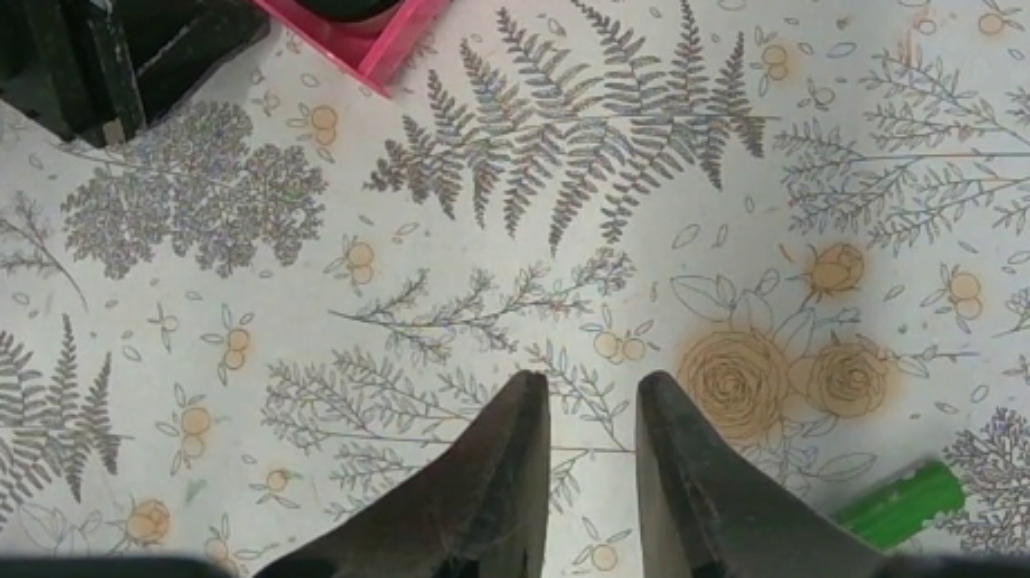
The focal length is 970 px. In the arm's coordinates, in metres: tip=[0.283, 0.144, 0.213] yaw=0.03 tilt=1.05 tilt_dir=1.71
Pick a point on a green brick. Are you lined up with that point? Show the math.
Green brick: at (894, 502)
Where the gripper would land if it went straight down: (707, 416)
Gap right in the picture ≈ 0.063 m
Gap up in the picture ≈ -0.030 m
Picture right, in the arm's axes = (cos(yaw), sin(yaw)) = (cos(0.03), sin(0.03)) = (1.000, 0.030)
Picture up, in the arm's axes = (-sin(yaw), cos(yaw)) = (-0.030, 1.000)
Move = gap right × picture right + gap up × picture up = 0.063 × (1.000, 0.030) + (-0.030) × (-0.030, 1.000) = (0.064, -0.028) m
Target = tip + move = (0.283, 0.144) + (0.064, -0.028) = (0.347, 0.116) m
Distance to move = √(0.064² + (-0.028)²) = 0.070 m
Lined up (within 0.02 m)? 0.070 ≥ 0.02, so no
